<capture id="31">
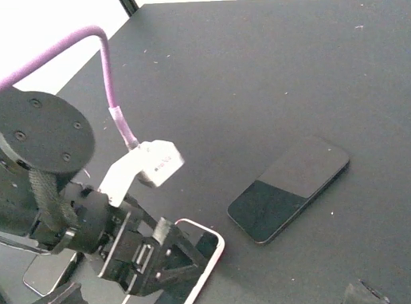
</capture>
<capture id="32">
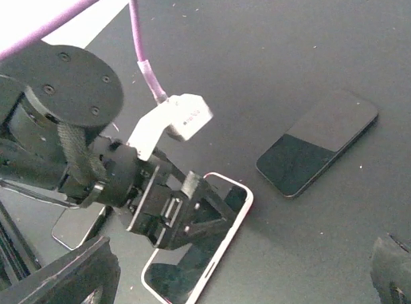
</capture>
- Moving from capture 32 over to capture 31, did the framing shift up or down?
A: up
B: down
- A
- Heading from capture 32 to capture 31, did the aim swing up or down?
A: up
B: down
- A
